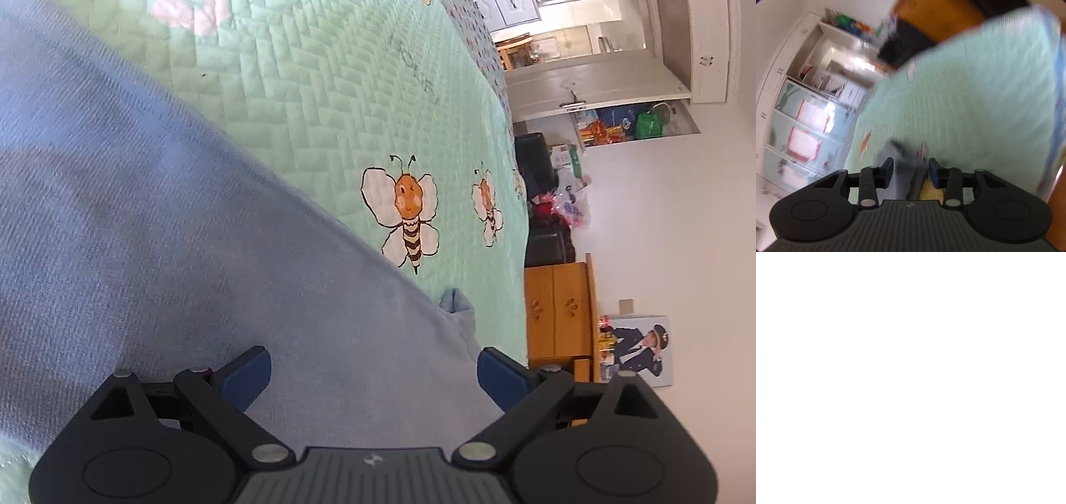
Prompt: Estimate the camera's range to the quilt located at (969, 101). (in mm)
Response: 185

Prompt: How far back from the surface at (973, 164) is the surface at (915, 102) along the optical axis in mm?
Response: 184

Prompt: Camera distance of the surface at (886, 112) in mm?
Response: 509

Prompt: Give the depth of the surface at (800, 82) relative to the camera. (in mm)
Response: 1908

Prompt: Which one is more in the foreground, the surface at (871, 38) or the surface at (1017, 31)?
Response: surface at (1017, 31)

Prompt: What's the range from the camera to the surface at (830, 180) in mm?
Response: 79

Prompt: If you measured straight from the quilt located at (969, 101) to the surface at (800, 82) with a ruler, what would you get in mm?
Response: 2779

